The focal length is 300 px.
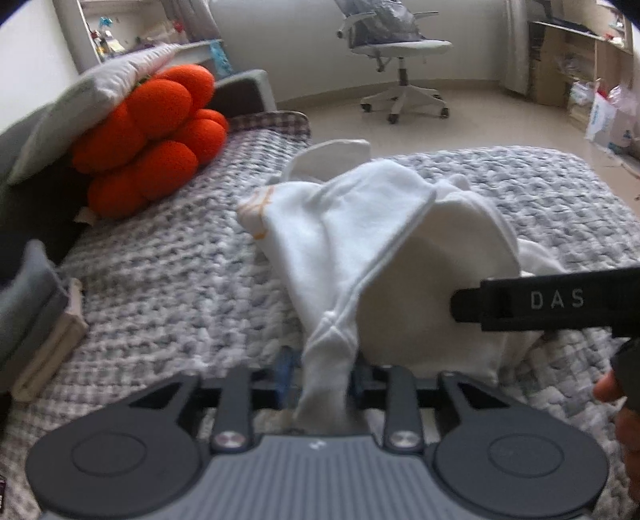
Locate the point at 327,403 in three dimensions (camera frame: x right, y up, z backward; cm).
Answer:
(0.4, -4.5, -10.6)

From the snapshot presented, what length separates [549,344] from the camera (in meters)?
0.18

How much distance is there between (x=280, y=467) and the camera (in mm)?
53

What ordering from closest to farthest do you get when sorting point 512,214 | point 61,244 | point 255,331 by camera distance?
point 255,331, point 512,214, point 61,244

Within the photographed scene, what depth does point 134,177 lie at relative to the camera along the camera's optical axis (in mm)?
476

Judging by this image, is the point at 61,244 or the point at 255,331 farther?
the point at 61,244

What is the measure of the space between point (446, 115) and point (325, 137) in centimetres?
73.4

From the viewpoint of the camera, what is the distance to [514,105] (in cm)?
149.0

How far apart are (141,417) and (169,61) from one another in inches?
33.30

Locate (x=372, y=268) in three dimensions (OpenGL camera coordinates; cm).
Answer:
(2.4, 0.6, -12.6)

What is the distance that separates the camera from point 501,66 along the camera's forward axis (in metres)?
1.61

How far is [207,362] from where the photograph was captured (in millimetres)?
236

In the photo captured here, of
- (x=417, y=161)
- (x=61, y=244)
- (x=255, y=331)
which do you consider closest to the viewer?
(x=255, y=331)

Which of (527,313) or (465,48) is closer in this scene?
(527,313)

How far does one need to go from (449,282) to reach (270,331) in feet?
0.48

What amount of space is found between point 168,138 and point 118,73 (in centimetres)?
18.7

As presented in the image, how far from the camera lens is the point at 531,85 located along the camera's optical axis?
146.5cm

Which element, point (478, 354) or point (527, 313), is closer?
point (527, 313)

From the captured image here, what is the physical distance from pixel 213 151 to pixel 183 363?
0.48m

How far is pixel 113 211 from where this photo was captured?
1.610ft

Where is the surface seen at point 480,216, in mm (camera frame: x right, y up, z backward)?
(89, 36, -144)

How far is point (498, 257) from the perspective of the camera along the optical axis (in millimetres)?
145

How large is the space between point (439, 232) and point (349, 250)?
5.3 cm
